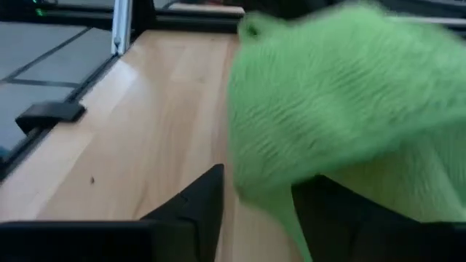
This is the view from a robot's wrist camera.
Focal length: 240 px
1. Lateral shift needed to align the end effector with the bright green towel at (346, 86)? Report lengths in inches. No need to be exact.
1 in to the right.
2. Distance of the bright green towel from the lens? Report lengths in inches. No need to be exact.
3 in.
